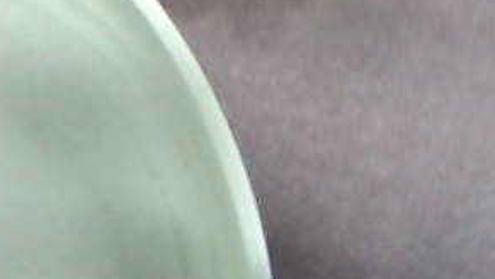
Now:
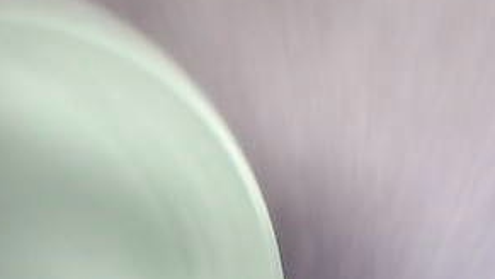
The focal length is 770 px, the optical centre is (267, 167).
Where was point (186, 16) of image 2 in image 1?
[278, 30]
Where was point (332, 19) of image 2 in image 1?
[399, 17]
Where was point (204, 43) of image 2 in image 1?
[295, 49]
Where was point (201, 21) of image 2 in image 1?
[291, 32]
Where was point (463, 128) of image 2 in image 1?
out of view
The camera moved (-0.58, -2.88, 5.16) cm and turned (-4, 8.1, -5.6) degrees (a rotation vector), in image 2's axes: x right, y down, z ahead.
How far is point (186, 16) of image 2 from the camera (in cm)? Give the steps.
Match in image 1: (278, 30)
Lens distortion: small
Without the rotation = (278, 30) rotated by (4, -8.1, 5.6) degrees = (184, -31)
Disparity in y = -31 - 16 = -47 px
Pixels from centre = -31 - 167 = -198 px
Depth = (focal length * move down - pixels from centre * move ahead) / disparity = (770 * (-2.88) - (-198) * 5.16) / (-47) = (-2217.6 - (-1021.68)) / (-47) = -1195.92 / (-47) = 25.4 cm
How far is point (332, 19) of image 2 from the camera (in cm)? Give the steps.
Match in image 1: (399, 17)
Lens distortion: small
Without the rotation = (399, 17) rotated by (4, -8.1, 5.6) degrees = (307, -28)
Disparity in y = -28 - 19 = -47 px
Pixels from centre = -28 - 167 = -195 px
Depth = (focal length * move down - pixels from centre * move ahead) / disparity = (770 * (-2.88) - (-195) * 5.16) / (-47) = (-2217.6 - (-1006.2)) / (-47) = -1211.4 / (-47) = 25.8 cm
